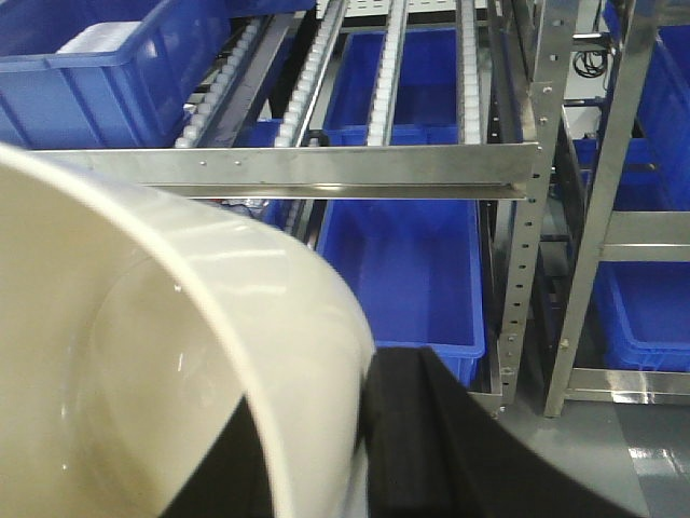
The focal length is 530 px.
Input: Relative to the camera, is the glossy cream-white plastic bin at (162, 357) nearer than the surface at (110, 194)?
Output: no
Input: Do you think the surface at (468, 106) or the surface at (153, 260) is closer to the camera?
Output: surface at (153, 260)
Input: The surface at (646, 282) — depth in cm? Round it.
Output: 134
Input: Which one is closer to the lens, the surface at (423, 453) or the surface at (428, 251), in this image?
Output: surface at (423, 453)
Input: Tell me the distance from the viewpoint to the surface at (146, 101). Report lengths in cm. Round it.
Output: 81
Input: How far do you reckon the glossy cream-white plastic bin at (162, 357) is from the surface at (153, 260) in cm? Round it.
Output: 3
